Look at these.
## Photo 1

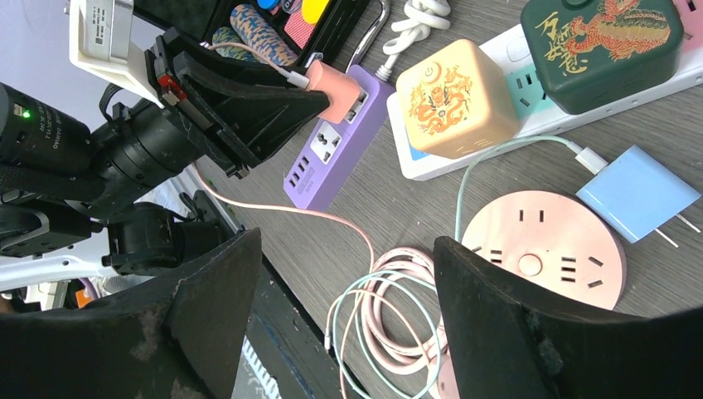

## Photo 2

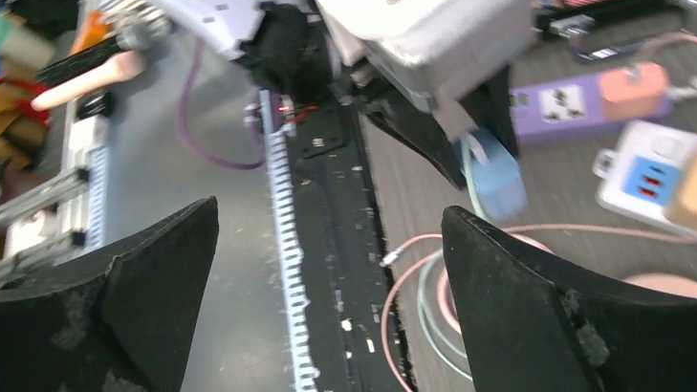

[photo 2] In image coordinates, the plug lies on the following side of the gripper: right.
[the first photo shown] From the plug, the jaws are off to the left as seen in the photo.
